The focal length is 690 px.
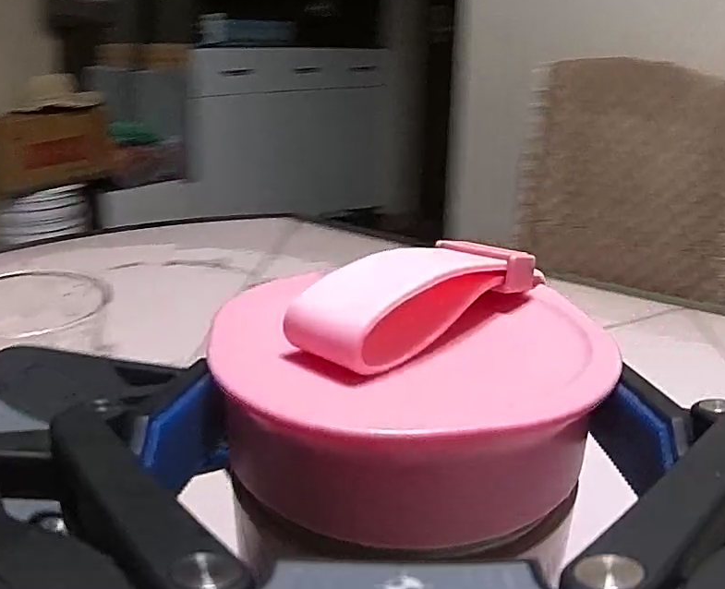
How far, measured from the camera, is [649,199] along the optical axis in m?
1.123

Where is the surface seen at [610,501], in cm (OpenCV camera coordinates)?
(11.6, 10.2, 30.6)

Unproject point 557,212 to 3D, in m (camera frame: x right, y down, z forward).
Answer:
(0.357, -0.147, 1.223)

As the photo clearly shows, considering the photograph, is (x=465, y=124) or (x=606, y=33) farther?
(x=465, y=124)

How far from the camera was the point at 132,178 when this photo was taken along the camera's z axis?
2.256 meters

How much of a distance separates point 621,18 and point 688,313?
2.967 ft

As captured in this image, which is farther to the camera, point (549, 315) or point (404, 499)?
point (549, 315)

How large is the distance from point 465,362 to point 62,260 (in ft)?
1.887

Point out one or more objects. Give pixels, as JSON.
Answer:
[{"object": "clear glass bowl", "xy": [26, 304]}]

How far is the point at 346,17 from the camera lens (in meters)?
3.048

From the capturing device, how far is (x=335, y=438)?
108 millimetres

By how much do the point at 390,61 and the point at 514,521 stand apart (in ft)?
10.577

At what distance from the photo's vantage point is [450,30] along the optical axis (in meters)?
3.053

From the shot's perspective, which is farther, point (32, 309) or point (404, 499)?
point (32, 309)

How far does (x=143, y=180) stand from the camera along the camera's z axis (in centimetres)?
229.6

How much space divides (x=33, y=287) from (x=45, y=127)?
1.902m

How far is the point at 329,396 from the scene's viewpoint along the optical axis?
0.385 feet

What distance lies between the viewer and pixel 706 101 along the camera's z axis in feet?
3.407
